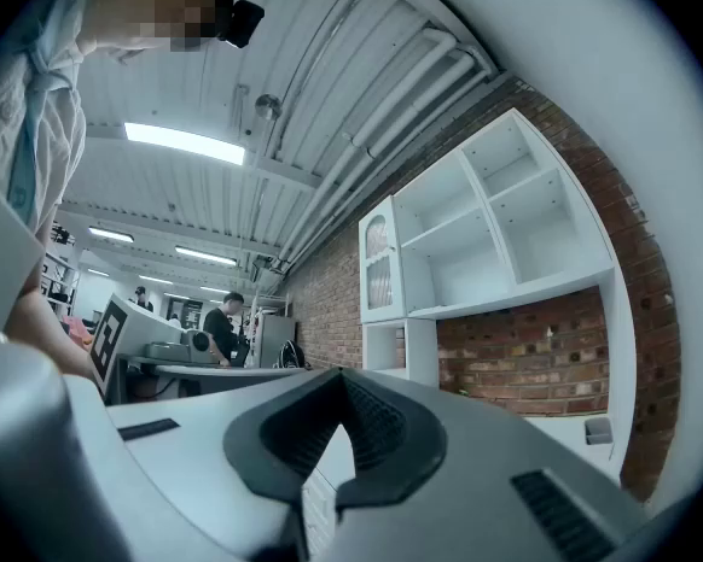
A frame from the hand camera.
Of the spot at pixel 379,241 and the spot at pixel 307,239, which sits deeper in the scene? In this photo, of the spot at pixel 379,241 and the spot at pixel 307,239, the more distant one is the spot at pixel 307,239.
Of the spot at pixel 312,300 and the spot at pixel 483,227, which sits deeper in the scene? In this photo, of the spot at pixel 312,300 and the spot at pixel 483,227, the more distant one is the spot at pixel 312,300.
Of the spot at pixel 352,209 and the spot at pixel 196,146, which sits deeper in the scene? In this photo, of the spot at pixel 352,209 and the spot at pixel 196,146, the more distant one is the spot at pixel 352,209.
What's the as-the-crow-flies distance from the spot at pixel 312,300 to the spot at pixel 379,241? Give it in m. Measured in 3D, the distance from the spot at pixel 312,300 to the spot at pixel 379,241 is 1.76m.
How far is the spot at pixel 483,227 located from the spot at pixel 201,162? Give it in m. A string stretched from the spot at pixel 483,227 to the spot at pixel 201,162 would measure 2.63m.
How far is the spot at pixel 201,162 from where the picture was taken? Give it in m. The range from the camera to the spot at pixel 201,162 is 1.48m.
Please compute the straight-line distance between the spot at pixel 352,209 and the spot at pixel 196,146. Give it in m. The distance from the spot at pixel 352,209 to the spot at pixel 196,146 is 1.64m.
